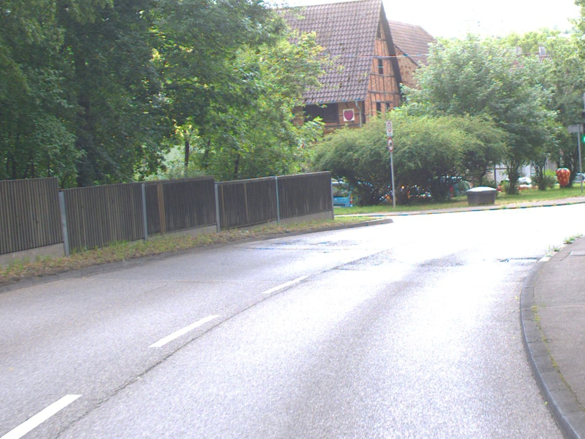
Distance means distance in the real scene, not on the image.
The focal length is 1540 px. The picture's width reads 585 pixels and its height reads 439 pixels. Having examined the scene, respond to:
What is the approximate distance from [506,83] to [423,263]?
43864 mm

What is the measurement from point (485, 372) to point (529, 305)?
6.10 meters

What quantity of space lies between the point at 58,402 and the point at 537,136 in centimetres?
5943

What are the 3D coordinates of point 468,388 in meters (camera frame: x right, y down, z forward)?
(1.30, 1.24, 11.32)

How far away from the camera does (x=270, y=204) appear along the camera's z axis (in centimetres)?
3375

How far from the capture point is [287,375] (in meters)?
11.9

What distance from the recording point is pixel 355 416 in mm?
9940

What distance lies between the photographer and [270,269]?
942 inches

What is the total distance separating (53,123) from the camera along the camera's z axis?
24462 millimetres

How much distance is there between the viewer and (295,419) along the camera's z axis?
32.0 feet

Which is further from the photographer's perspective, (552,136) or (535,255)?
(552,136)

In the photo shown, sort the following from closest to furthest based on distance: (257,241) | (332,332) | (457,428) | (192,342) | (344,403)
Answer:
(457,428) → (344,403) → (192,342) → (332,332) → (257,241)

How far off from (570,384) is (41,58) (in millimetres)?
17055

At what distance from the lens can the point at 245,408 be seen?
10258 mm

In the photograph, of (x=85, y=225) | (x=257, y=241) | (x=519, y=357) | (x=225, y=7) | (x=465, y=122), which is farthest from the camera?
(x=465, y=122)

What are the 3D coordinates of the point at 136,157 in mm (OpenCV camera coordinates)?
(-3029, -1192, 29920)

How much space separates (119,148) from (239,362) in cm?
1876

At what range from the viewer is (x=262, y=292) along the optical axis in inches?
793

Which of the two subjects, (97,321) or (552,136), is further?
(552,136)

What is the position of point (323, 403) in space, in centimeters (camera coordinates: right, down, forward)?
(21, 125, 1052)

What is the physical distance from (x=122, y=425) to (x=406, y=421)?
1819mm

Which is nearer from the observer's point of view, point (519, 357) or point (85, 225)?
point (519, 357)

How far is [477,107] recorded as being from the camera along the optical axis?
226ft
